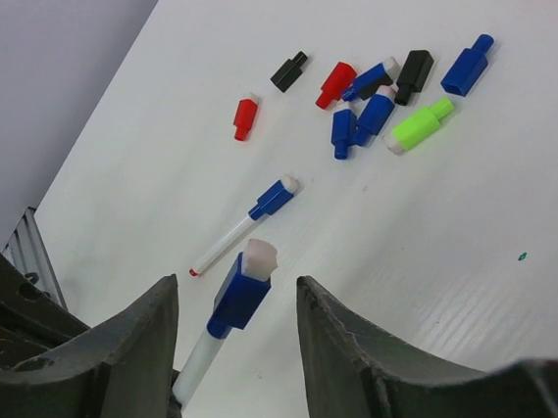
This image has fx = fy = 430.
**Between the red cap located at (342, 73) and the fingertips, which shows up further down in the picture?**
The fingertips

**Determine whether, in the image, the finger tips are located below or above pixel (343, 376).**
Above

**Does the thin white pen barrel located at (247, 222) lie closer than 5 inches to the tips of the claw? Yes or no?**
No

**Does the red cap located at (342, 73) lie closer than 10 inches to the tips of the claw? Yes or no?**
Yes

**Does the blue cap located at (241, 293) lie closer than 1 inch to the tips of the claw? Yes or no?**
Yes

